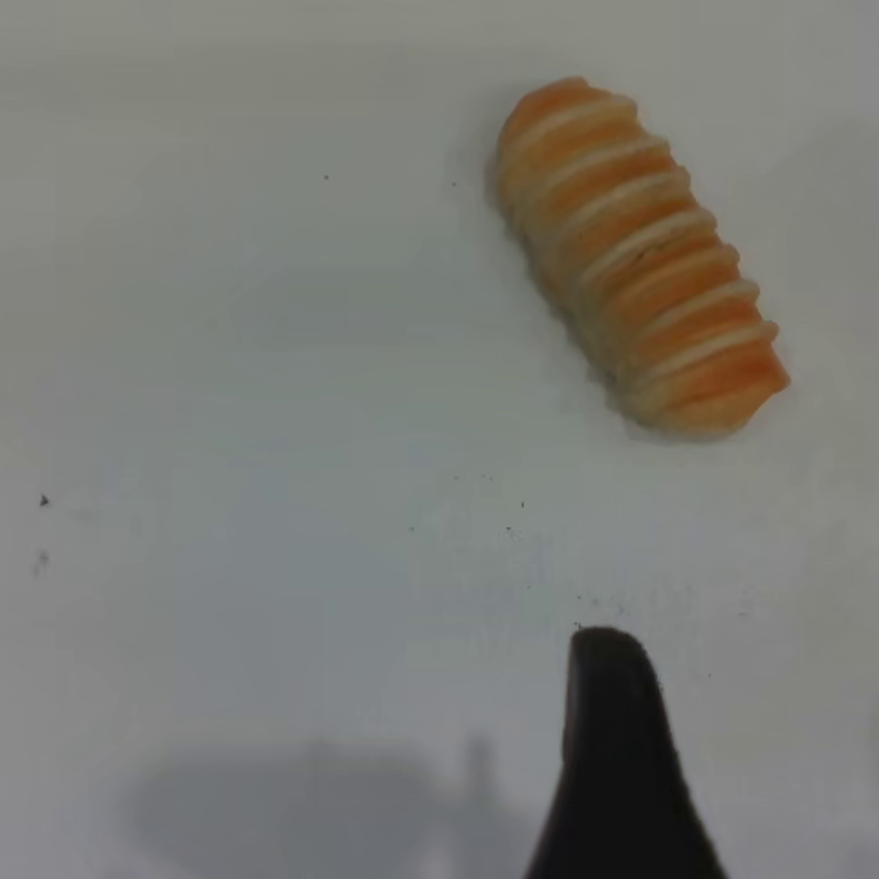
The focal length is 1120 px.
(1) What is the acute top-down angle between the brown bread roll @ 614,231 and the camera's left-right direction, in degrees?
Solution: approx. 62°
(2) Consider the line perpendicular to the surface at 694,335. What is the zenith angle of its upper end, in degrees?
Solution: approx. 5°
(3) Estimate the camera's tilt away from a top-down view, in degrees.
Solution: approx. 17°
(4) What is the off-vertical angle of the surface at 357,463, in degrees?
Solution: approx. 90°
